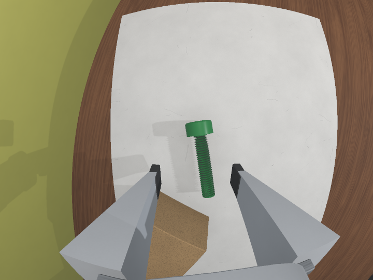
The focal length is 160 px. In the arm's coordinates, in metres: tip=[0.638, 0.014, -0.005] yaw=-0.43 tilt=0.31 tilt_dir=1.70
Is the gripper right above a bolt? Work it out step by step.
Bolt: at (202, 154)
Going straight down, the gripper lands at: (200, 163)
Offset right in the picture ≈ 0.003 m
Offset up in the picture ≈ 0.011 m
Picture right, in the arm's axes = (cos(yaw), sin(yaw)) = (cos(-0.43), sin(-0.43)) = (0.909, -0.417)
Picture up, in the arm's axes = (-sin(yaw), cos(yaw)) = (0.417, 0.909)
Move = offset right * picture right + offset up * picture up = 0.003 * (0.909, -0.417) + 0.011 * (0.417, 0.909) = (0.007, 0.009) m
Target = tip + move = (0.638, 0.014) + (0.007, 0.009) = (0.645, 0.023) m
Length of the move = sqrt(0.007^2 + 0.009^2) = 0.011 m
Lined up (within 0.02 m)? 0.011 < 0.02, so yes
